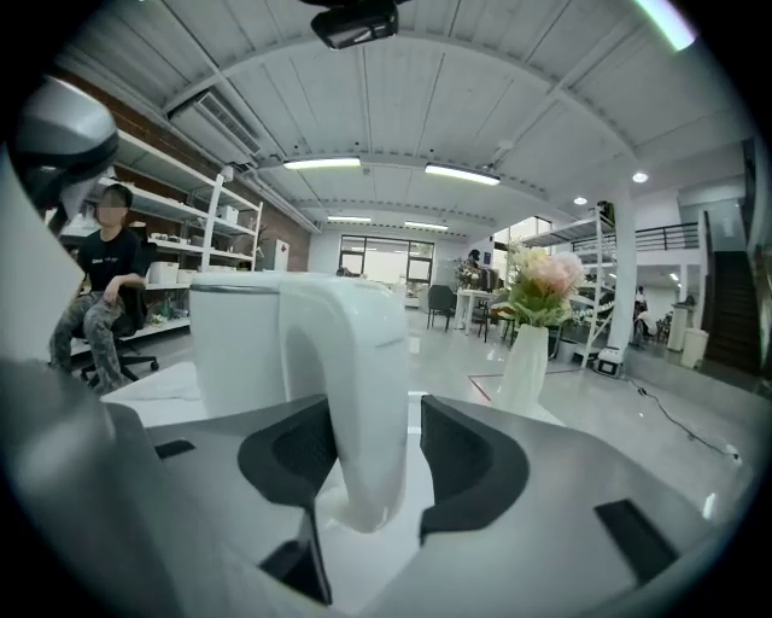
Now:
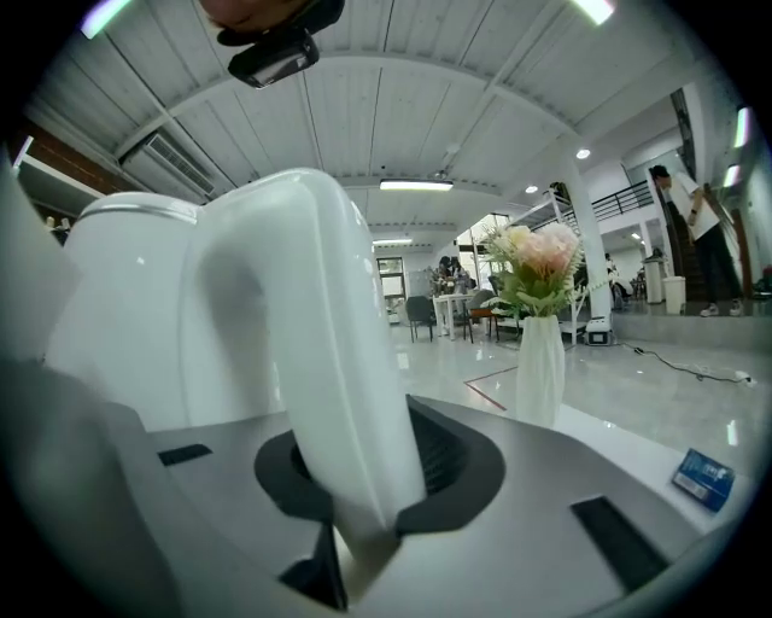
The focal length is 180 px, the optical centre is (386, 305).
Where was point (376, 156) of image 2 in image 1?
[427, 138]
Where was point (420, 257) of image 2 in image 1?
[452, 246]
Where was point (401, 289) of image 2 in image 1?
[427, 274]
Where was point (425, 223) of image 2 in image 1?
[464, 214]
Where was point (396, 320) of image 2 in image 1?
[416, 304]
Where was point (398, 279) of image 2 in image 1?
[426, 264]
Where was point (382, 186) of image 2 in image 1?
[428, 169]
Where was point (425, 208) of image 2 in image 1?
[467, 198]
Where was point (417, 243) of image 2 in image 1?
[453, 231]
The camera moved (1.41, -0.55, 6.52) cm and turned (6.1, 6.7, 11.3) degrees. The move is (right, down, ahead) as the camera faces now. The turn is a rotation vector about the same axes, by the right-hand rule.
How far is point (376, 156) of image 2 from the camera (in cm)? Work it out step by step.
Same point in image 1: (427, 138)
Lens distortion: too large to triangulate
Depth by eye ≈ 233.5 cm
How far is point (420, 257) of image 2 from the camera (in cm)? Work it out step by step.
Same point in image 1: (452, 246)
Lens distortion: small
Without the rotation = (452, 246) rotated by (-6.1, -6.7, -11.3) degrees = (417, 259)
Disparity in x = 417 - 420 = -3 px, too small to triangulate
Depth by eye ≈ 548.1 cm
